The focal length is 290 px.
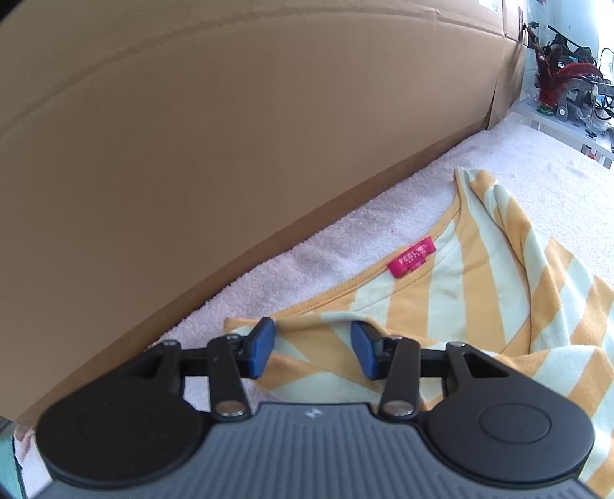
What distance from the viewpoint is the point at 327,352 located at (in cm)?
14.2

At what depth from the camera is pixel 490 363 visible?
73 mm

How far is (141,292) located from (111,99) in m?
0.103

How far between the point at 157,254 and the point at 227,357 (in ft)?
0.267

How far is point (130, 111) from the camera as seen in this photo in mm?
88

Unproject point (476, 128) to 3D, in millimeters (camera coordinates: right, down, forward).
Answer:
(225, -176, 330)

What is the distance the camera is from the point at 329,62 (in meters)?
0.136

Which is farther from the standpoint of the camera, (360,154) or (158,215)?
(360,154)

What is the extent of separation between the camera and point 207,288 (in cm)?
17.5

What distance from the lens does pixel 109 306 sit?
126 mm

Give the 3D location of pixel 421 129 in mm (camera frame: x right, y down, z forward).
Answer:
(99, -116, 238)

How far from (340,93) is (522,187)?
0.711 feet

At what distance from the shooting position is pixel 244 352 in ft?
0.323

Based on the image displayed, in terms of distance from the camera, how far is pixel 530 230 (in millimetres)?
164

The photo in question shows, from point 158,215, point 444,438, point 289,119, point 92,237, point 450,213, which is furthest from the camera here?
point 450,213

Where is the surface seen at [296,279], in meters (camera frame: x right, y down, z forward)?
(-0.013, 0.017, 0.188)

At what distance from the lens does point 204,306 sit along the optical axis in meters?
0.175

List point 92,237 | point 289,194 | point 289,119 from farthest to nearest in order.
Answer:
point 289,194, point 289,119, point 92,237

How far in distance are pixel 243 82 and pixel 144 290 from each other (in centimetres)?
12.1

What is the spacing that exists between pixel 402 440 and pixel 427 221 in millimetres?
192

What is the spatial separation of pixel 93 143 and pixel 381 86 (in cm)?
17.8

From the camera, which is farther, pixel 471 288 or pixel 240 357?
pixel 471 288

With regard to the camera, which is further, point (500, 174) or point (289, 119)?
point (500, 174)
